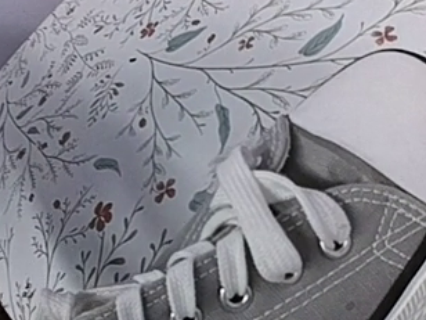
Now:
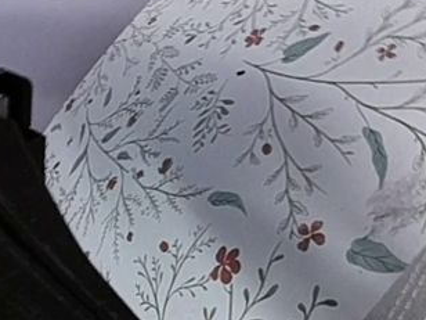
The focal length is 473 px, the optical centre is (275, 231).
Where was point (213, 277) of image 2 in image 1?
[91, 227]
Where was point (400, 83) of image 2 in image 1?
[251, 69]
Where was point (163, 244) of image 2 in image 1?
[56, 202]
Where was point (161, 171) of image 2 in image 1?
[60, 142]
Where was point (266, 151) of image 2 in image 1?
[141, 125]
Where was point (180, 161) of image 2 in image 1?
[76, 134]
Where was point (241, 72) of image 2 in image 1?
[133, 59]
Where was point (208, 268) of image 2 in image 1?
[87, 219]
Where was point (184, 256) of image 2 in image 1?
[71, 211]
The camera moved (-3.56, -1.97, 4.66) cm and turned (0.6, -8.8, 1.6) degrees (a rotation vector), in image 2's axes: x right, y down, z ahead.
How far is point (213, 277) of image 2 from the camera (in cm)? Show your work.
In image 1: (91, 227)
Lens distortion: too large to triangulate
Depth by eye ≈ 22.4 cm
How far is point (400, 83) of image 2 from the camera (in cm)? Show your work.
In image 1: (251, 69)
Lens distortion: too large to triangulate
Depth by eye ≈ 21.0 cm
